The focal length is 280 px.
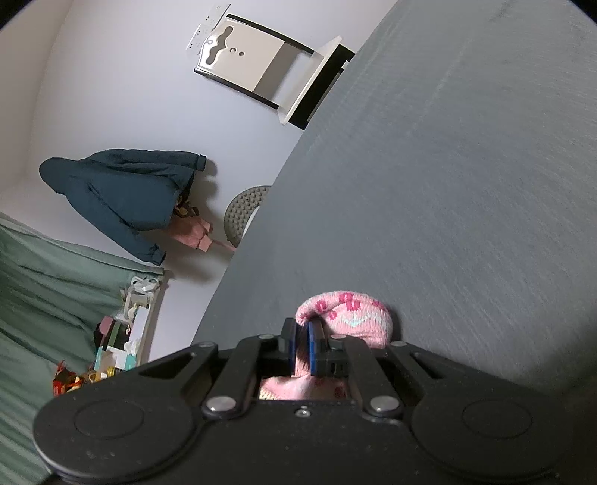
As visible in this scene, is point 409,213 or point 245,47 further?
point 245,47

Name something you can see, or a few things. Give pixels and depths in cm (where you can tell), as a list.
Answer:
- cluttered shelf [126,335]
- sweater [350,311]: 11.2 cm

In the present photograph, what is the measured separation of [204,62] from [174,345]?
135.8cm

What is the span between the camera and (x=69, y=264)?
1053 mm

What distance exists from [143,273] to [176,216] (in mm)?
343

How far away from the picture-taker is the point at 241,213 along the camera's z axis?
1.617m

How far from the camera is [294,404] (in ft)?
0.197

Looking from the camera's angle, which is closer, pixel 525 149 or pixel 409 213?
pixel 525 149

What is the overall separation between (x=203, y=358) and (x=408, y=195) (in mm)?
140

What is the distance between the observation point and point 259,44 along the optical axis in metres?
1.022

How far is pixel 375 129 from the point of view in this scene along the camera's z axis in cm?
21.6

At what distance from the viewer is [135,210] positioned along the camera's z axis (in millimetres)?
1079

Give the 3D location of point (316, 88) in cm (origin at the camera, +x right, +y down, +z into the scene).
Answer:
(4.3, -61.6, 86.6)

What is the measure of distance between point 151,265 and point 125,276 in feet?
0.525

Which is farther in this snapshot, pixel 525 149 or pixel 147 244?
pixel 147 244

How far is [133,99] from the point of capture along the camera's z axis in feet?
3.588

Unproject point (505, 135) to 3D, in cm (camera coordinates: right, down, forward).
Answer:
(9.8, -6.1, 10.0)

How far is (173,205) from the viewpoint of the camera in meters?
1.171
